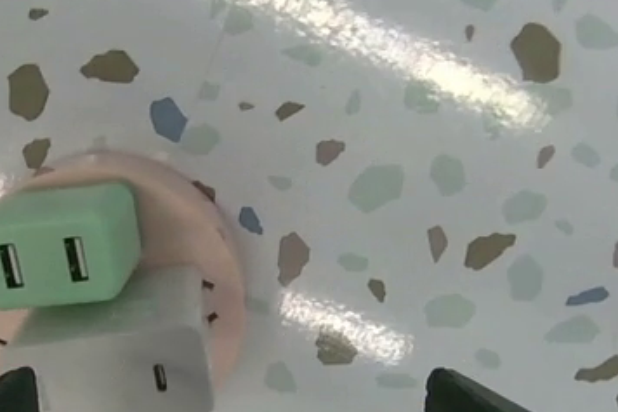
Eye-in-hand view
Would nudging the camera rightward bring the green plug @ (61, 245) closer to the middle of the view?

no

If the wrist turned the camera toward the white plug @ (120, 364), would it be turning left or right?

left

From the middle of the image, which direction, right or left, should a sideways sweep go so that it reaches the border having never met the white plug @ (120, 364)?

right

